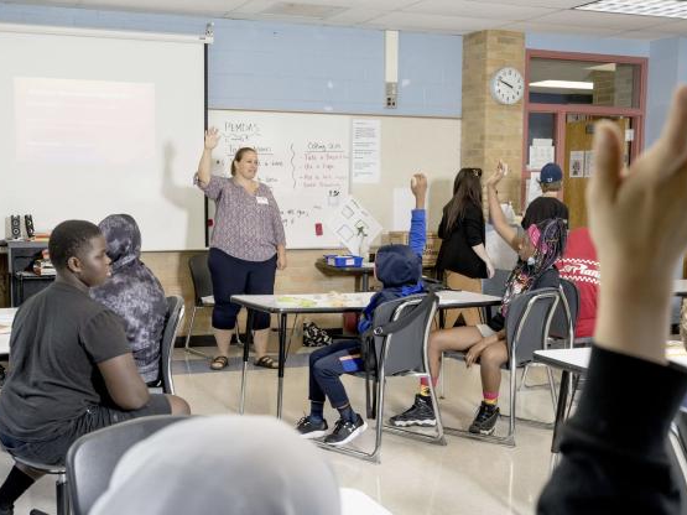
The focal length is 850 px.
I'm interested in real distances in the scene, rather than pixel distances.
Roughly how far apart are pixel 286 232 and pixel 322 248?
1.21 feet

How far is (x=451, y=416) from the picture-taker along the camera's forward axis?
4.91 meters

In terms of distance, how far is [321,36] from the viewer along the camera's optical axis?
721cm

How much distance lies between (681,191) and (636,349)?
0.11 m

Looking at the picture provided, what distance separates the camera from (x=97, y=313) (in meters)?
2.60

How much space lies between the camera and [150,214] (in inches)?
265

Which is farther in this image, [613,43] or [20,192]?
[613,43]

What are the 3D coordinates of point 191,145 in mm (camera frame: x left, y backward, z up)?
(1213, -6758, 893)

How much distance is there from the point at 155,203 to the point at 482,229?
2.57 m

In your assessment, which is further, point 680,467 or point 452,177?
point 452,177

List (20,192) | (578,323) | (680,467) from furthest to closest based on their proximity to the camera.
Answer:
(20,192)
(578,323)
(680,467)

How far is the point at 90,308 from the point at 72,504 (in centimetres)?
102

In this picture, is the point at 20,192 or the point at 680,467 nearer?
the point at 680,467

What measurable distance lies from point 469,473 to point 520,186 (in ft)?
14.5

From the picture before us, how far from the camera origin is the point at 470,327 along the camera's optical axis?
4.61 m

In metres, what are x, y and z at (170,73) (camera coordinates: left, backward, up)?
(1.36, -6.67, 1.45)

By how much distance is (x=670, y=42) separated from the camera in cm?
818

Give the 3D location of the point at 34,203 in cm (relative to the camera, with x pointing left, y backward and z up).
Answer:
(233, -633, 41)

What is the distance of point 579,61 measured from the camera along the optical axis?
8138mm

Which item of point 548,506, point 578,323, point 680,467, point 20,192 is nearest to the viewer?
point 548,506

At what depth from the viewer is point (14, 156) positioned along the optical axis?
626 cm

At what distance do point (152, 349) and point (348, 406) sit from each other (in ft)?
4.04

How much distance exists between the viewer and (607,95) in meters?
8.45
